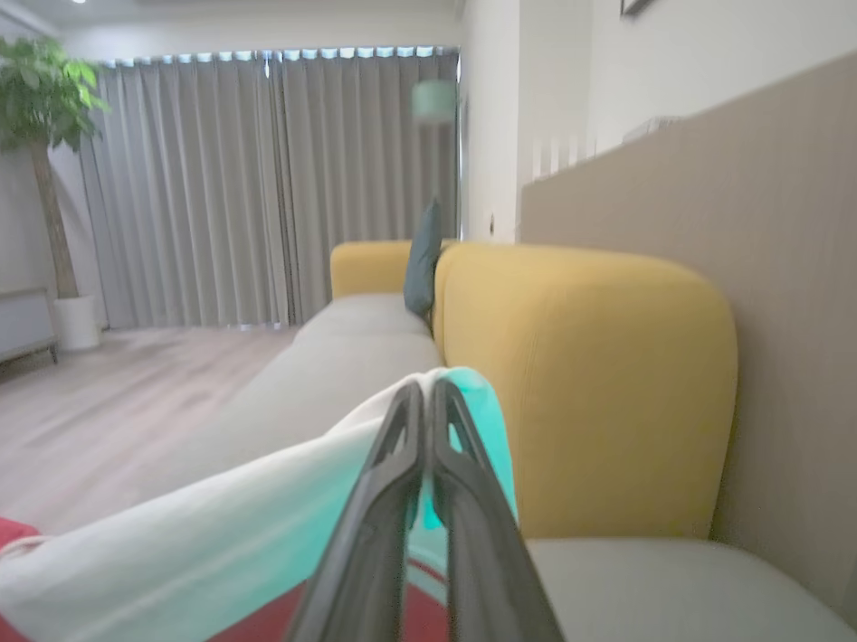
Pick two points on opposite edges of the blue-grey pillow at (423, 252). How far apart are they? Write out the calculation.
Physical size: about 48.2 cm
Endpoints: (416, 313), (430, 203)
Size in pixels = sqrt((430 - 416)^2 + (313 - 203)^2) = 111 px
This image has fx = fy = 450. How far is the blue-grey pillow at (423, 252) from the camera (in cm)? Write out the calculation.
Distance from the camera = focal length * physical size / size in pixels = 450 * 48.2 / 111 = 195.4 cm
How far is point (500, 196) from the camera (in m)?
2.074
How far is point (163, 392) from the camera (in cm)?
219.5
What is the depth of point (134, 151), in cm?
348.3
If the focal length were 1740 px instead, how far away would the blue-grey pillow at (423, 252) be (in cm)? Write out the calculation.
Distance from the camera = focal length * physical size / size in pixels = 1740 * 48.2 / 111 = 755.6 cm
